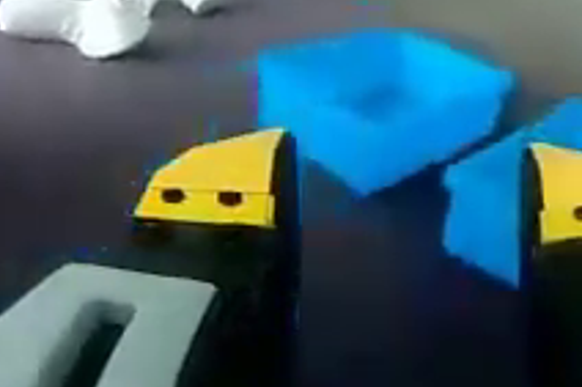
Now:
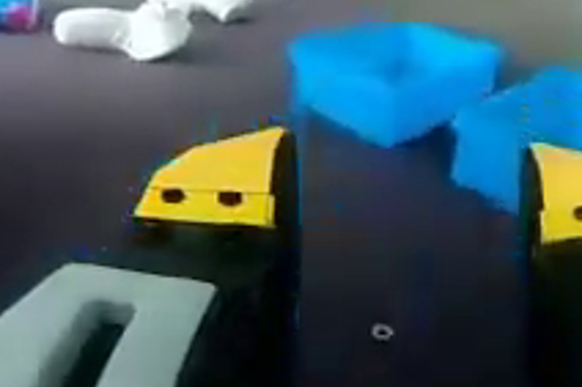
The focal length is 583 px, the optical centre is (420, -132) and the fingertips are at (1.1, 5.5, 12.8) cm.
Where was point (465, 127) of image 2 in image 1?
[460, 186]
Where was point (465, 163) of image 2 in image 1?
[458, 222]
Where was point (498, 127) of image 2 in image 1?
[497, 181]
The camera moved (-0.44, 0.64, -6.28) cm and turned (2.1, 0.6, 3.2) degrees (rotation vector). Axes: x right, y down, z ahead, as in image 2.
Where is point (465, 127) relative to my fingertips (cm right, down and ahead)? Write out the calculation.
Same point in image 1: (460, 186)
Lens distortion: too large to triangulate
Estimated depth ≈ 35.1 cm
Right of the camera ≈ 2.9 cm
Down from the camera ≈ 16.8 cm
Offset = (right, down, depth) - fingertips = (2.9, 16.8, 35.1) - (1.1, 5.5, 12.8) = (1.8, 11.3, 22.3) cm
Would closing now pinch that exact spot? no
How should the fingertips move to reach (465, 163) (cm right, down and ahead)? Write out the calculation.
Same point in image 1: (458, 222)
Lens distortion: too large to triangulate
Estimated depth ≈ 34.9 cm
Right of the camera ≈ 2.9 cm
Down from the camera ≈ 19.5 cm
Offset = (right, down, depth) - fingertips = (2.9, 19.5, 34.9) - (1.1, 5.5, 12.8) = (1.8, 14.0, 22.1) cm
Would closing now pinch that exact spot? no
